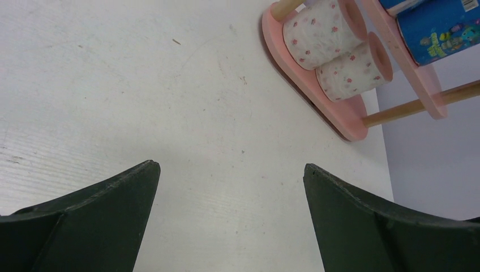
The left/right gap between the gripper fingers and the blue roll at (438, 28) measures 12.0 inches to the right.
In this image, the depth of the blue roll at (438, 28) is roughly 14.4 inches.
